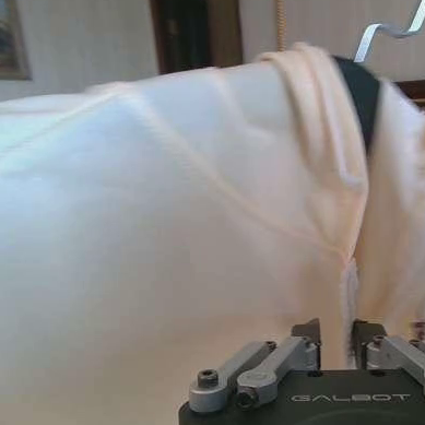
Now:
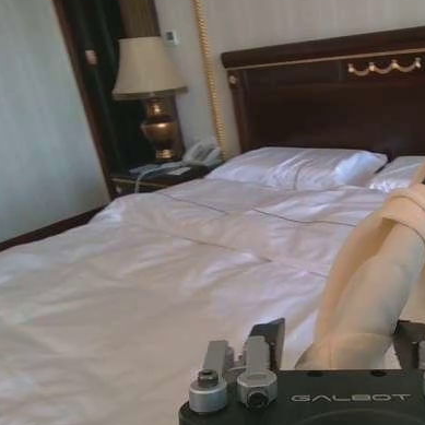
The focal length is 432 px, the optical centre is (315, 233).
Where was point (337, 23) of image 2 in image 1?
[413, 67]
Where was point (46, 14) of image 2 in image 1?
[147, 50]
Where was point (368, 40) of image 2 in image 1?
out of view
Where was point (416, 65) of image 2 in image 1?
out of view
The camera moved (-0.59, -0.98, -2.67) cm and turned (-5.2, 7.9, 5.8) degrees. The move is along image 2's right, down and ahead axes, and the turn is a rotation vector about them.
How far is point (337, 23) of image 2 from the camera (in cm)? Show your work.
Match in image 1: (413, 67)
Lens distortion: small
Corrected for the turn = (413, 67) rotated by (5.2, -7.9, -5.8) degrees = (335, 18)
Disparity in y = 18 - 23 = -5 px, too small to triangulate
Depth ≈ 202.4 cm
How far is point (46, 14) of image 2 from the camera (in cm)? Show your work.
Match in image 1: (147, 50)
Lens distortion: small
Corrected for the turn = (147, 50) rotated by (5.2, -7.9, -5.8) degrees = (42, 10)
Disparity in x = 42 - 46 = -4 px, too small to triangulate
Depth ≈ 323.2 cm
